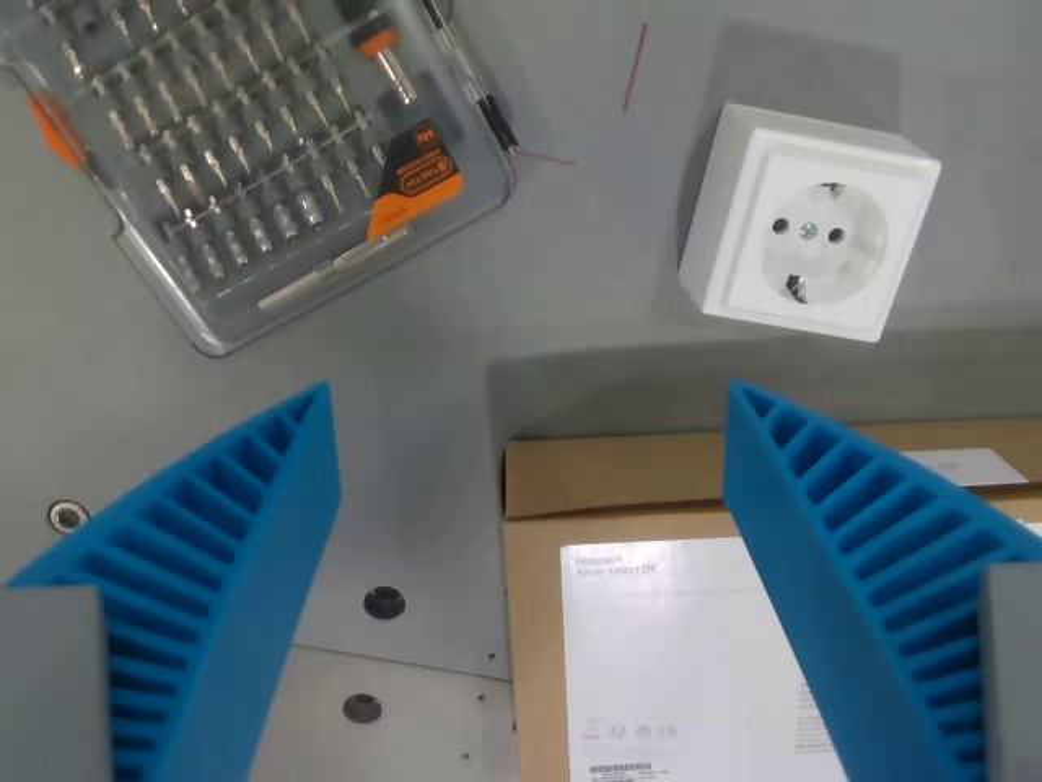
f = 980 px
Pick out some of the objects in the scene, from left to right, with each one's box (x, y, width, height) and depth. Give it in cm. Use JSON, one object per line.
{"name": "screwdriver bit set", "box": [0, 0, 516, 355], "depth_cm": 33.6}
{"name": "cardboard box", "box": [503, 419, 539, 363], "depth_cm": 35.5}
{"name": "white power socket", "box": [681, 104, 260, 238], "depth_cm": 33.0}

